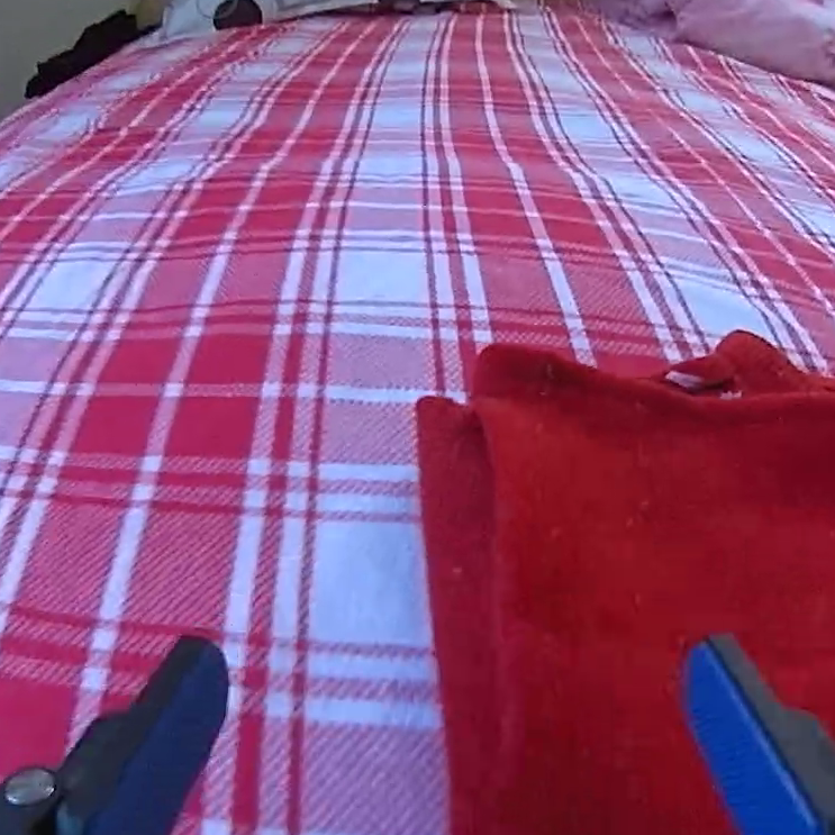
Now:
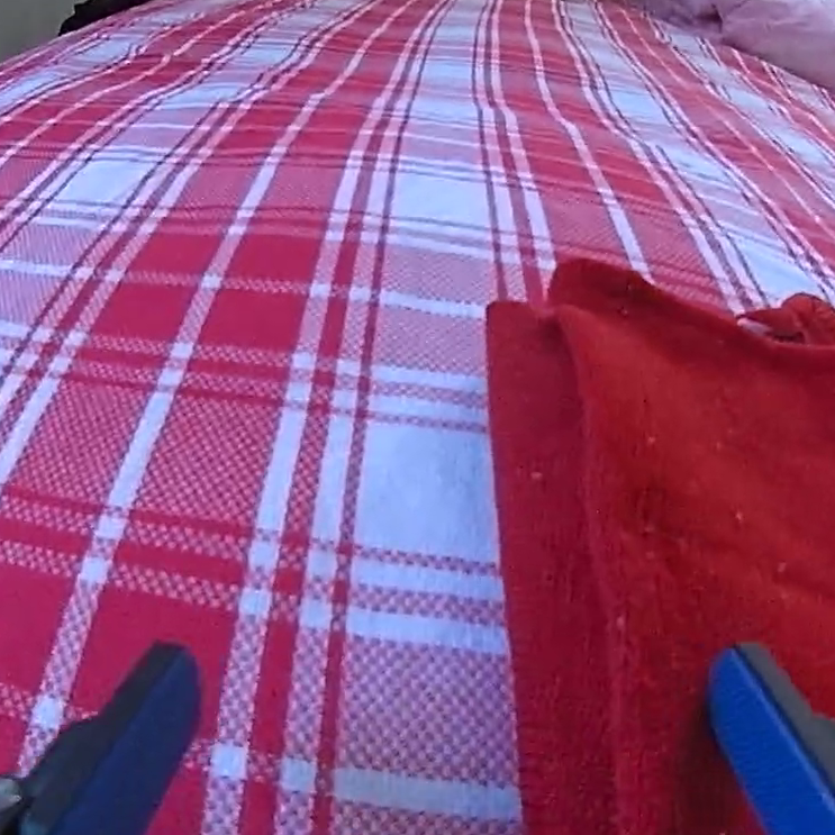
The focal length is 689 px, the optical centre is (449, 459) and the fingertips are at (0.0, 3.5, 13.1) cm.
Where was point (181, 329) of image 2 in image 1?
[149, 442]
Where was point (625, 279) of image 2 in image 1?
[544, 360]
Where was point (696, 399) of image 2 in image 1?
[612, 476]
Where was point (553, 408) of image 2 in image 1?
[474, 503]
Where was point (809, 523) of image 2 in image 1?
[728, 584]
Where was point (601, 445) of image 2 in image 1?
[512, 543]
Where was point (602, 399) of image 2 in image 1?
[516, 494]
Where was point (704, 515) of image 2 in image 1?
[607, 600]
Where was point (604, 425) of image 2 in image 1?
[516, 521]
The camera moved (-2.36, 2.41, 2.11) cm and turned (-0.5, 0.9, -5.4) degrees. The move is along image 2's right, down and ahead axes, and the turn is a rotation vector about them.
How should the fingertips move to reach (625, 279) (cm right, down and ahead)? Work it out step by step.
In image 1: (544, 360)
Lens distortion: too large to triangulate
Depth by eye ≈ 20.6 cm
Right of the camera ≈ 5.5 cm
Down from the camera ≈ -5.7 cm
From the fingertips = (right, down, depth) − fingertips = (5.5, -5.7, 20.6) − (0.0, 3.5, 13.1) = (5.5, -9.2, 7.5) cm
Would closing now pinch that exact spot? no
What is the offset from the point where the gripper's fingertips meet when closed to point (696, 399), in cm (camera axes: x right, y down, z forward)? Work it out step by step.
In image 1: (612, 476)
Lens distortion: too large to triangulate
Depth by eye ≈ 18.0 cm
Right of the camera ≈ 6.8 cm
Down from the camera ≈ -1.7 cm
From the fingertips = (right, down, depth) − fingertips = (6.8, -1.7, 18.0) − (0.0, 3.5, 13.1) = (6.8, -5.2, 4.9) cm
Would closing now pinch that exact spot? no
